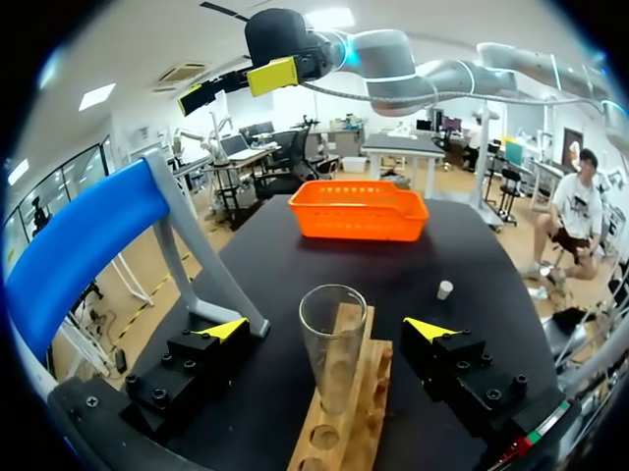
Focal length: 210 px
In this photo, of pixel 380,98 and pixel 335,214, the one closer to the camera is pixel 380,98.
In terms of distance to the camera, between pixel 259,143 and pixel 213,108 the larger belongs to pixel 213,108.
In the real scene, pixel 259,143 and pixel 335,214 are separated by two thousand two hundred sixty-five millimetres, point to point.
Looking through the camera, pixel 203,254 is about two hundred two millimetres away.
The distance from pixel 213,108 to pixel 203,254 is six thousand five hundred forty-two millimetres.
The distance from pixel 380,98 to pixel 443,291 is three hundred twenty-nine millimetres.
